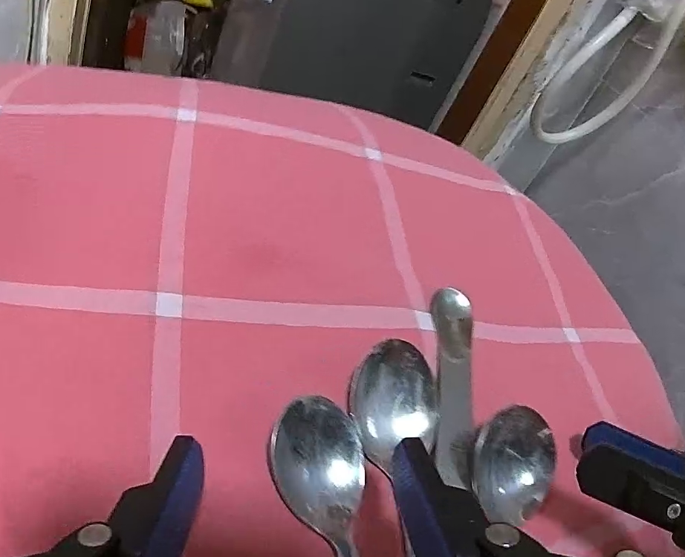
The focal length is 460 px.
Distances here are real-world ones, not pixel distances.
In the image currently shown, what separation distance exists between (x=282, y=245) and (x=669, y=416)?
0.816ft

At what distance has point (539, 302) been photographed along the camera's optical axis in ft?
0.761

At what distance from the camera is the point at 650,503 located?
10.9 cm

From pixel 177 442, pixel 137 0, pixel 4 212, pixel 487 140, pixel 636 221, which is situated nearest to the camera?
pixel 177 442

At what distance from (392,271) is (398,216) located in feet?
0.124

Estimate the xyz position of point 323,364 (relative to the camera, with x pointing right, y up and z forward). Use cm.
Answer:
(-0.6, -3.0, 15.8)

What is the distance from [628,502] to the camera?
4.58 inches

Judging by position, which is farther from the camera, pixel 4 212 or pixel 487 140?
pixel 487 140

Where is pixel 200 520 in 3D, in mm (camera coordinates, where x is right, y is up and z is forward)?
(-38, -65, 108)

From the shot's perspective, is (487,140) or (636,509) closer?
(636,509)

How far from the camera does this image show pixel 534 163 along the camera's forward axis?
0.795 meters

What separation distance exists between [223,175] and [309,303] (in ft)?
0.233

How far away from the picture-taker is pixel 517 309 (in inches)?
8.70

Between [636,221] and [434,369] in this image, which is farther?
[636,221]

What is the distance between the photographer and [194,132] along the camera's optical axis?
0.202 metres

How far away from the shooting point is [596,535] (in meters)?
0.141

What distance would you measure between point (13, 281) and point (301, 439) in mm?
113

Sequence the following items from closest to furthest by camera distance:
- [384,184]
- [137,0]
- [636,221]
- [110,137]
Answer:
[110,137] < [384,184] < [636,221] < [137,0]

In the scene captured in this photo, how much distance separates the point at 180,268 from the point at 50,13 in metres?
0.535

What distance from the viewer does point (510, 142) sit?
763 mm

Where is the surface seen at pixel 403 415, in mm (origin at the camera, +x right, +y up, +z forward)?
(21, -45, 148)

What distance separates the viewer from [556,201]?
30.41 inches

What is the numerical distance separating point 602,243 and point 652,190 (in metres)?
0.129
